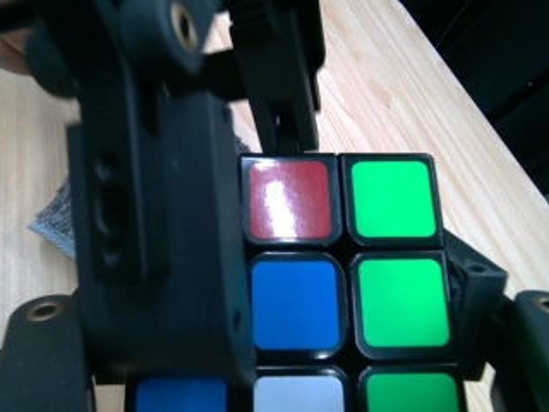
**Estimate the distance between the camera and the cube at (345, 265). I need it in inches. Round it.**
3 inches

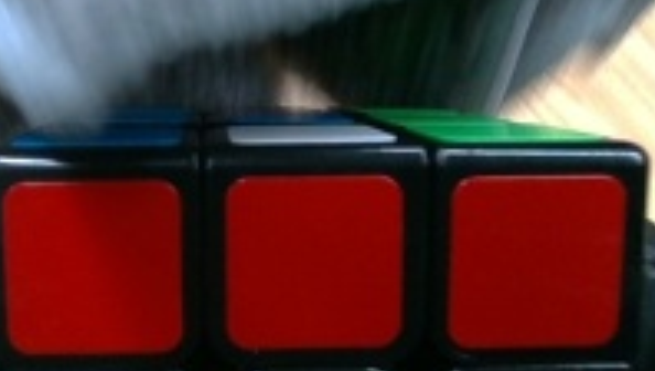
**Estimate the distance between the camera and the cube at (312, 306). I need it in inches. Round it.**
3 inches

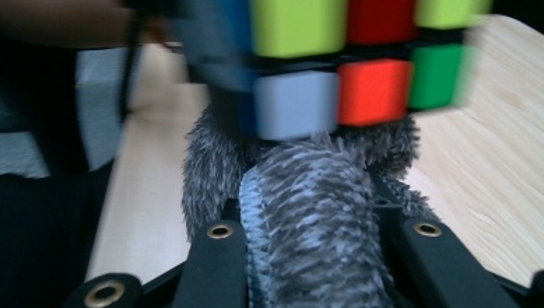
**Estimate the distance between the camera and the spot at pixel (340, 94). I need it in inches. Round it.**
3 inches

